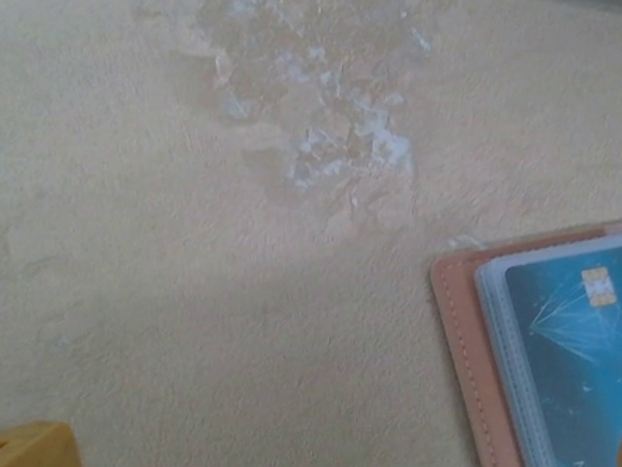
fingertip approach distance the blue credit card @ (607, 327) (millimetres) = 60
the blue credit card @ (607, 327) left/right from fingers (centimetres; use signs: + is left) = -7.5
